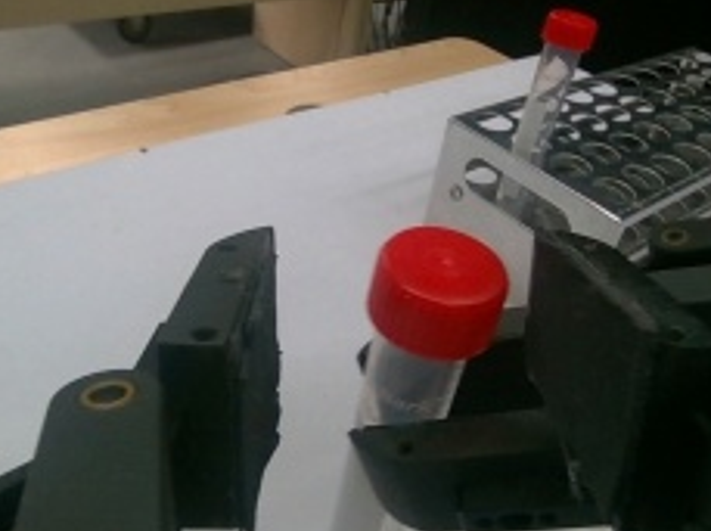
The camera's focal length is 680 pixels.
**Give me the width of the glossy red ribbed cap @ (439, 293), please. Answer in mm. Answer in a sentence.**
That'd be about 19 mm.

